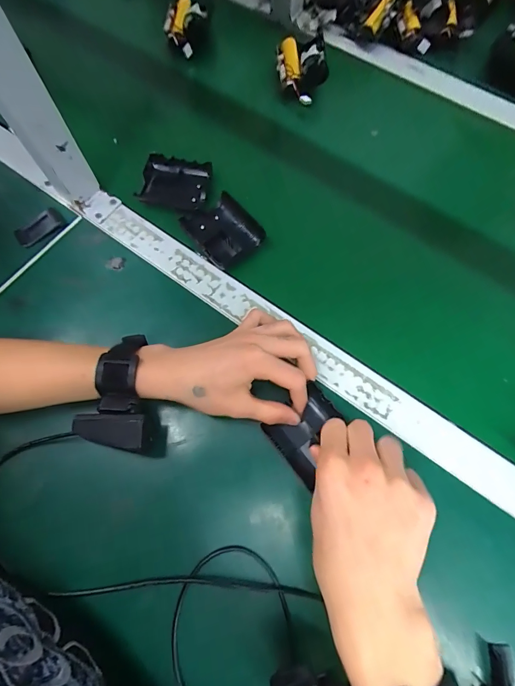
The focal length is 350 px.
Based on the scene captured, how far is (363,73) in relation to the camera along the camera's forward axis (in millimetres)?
555

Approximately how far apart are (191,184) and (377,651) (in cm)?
45.9

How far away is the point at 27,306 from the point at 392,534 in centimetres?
41.1

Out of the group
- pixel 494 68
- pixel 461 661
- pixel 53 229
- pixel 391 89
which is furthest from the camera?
pixel 391 89

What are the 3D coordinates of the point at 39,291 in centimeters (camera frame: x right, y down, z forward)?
(-24.4, -5.7, 39.1)

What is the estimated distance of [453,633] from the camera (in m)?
0.299

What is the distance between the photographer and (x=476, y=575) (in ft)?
1.021

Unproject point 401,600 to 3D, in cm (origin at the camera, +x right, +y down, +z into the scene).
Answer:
(8.5, 15.2, 20.6)

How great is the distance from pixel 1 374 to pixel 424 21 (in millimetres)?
694

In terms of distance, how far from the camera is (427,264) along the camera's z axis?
1.476 ft

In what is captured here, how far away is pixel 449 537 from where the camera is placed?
322mm

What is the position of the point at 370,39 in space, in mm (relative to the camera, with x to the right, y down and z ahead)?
(163, -437, 505)

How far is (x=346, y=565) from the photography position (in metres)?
0.219

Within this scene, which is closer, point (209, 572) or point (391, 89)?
point (209, 572)

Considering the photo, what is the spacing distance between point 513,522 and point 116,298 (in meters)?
0.450

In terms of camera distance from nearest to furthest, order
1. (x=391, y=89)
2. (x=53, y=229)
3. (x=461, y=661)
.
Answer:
(x=461, y=661) → (x=53, y=229) → (x=391, y=89)

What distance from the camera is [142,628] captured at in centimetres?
31.1

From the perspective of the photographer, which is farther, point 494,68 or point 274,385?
point 494,68

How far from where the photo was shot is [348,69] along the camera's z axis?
0.543 m

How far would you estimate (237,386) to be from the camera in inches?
11.80

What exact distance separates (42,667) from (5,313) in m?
0.318

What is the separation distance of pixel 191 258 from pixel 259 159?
43.5 cm

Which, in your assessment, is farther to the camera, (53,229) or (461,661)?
(53,229)
